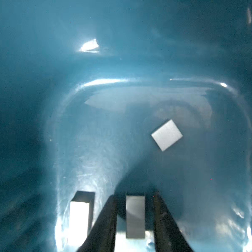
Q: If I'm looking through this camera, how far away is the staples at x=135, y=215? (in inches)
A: It's roughly 3.7 in from the lens.
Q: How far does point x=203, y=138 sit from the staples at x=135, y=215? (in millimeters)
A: About 65 mm.
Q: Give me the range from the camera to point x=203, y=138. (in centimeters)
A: The depth is 8.9 cm.
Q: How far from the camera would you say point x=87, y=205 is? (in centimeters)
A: About 9.2 cm from the camera.
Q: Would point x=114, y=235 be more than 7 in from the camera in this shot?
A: No.
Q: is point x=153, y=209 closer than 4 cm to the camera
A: No.
